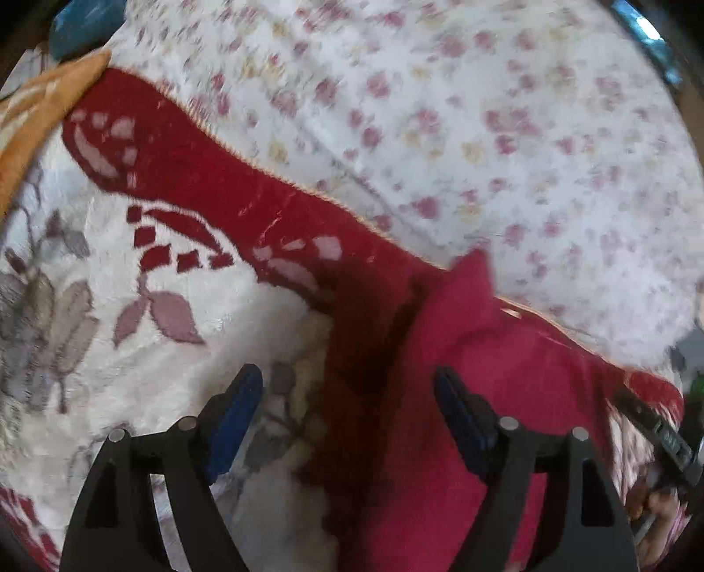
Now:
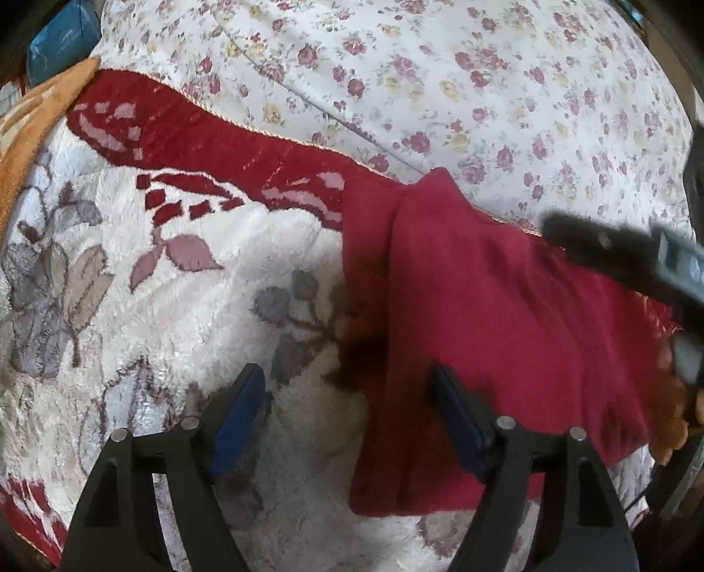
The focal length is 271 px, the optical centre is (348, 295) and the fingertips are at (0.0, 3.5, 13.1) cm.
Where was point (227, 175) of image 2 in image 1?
[221, 221]
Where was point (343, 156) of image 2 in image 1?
[346, 212]
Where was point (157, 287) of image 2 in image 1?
[139, 348]
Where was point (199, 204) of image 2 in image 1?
[188, 253]
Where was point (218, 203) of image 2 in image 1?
[206, 257]
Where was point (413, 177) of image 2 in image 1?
[416, 244]
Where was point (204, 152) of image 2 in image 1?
[201, 187]
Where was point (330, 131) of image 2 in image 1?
[336, 182]
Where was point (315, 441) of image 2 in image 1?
[278, 524]
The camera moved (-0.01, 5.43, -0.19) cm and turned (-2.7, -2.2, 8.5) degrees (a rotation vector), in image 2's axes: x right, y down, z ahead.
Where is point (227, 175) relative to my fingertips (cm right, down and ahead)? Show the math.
Match in image 1: (221, 221)
Lens distortion: too large to triangulate
Depth ~ 22.3 cm
Right of the camera ~ -11.6 cm
Down from the camera ~ -11.5 cm
Offset = (right, down, depth) - fingertips = (-11.6, -11.5, 22.3) - (0.0, 3.5, 13.1) = (-11.6, -15.0, 9.2) cm
Between the fingers? no
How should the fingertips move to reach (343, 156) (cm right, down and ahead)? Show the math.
Match in image 1: (346, 212)
Lens distortion: too large to triangulate
Depth ~ 27.3 cm
Right of the camera ~ -0.5 cm
Down from the camera ~ -15.4 cm
Offset = (right, down, depth) - fingertips = (-0.5, -15.4, 27.3) - (0.0, 3.5, 13.1) = (-0.5, -18.9, 14.2) cm
Between the fingers? no
